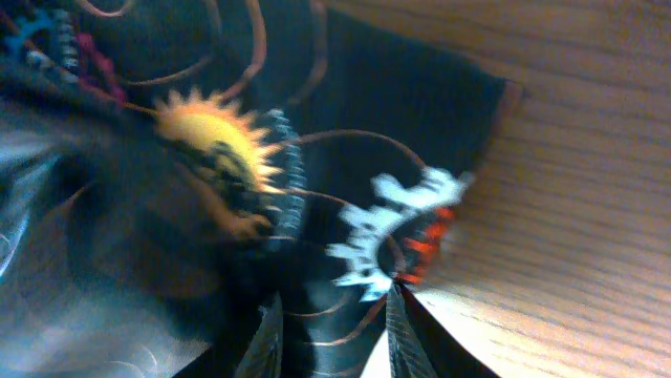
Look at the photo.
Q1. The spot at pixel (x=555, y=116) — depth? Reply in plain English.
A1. Looking through the camera, the spot at pixel (x=555, y=116) is about 76 mm away.

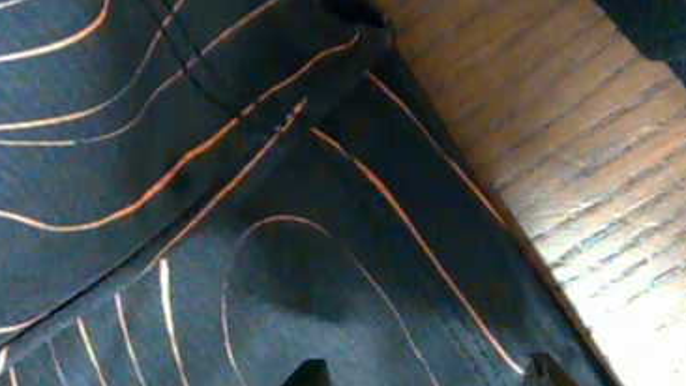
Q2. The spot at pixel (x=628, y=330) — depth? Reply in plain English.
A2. Looking through the camera, the spot at pixel (x=628, y=330) is about 107 mm away.

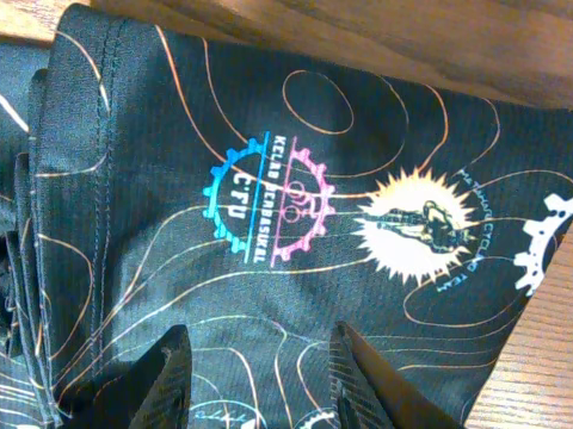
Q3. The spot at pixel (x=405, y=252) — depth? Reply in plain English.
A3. Looking through the camera, the spot at pixel (x=405, y=252) is about 140 mm away.

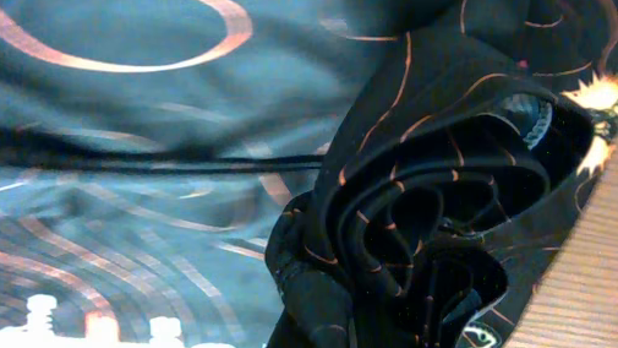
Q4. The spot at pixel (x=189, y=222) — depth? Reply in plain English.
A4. Looking through the camera, the spot at pixel (x=189, y=222) is about 184 mm away.

